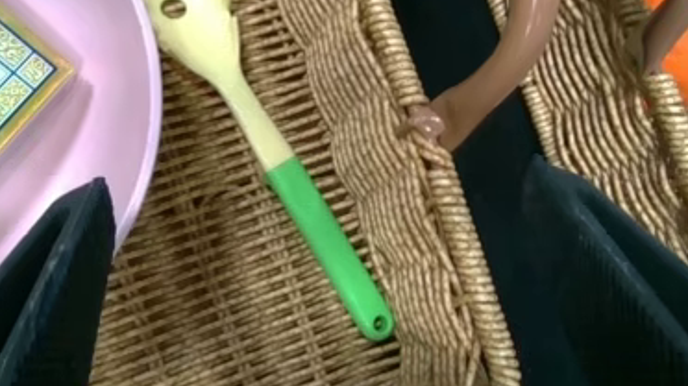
**Could you estimate how far the green-handled spatula at <265, 157> is from the camera? Tell me briefly.**
Approximately 22.5 cm.

**Of the two, pixel <426, 84> and pixel <335, 301>, which is closest to the camera? Answer in a sentence.**
Pixel <335, 301> is in front.

**the depth at pixel <50, 172>? Answer in a sentence.**
I'd estimate 17.8 cm.

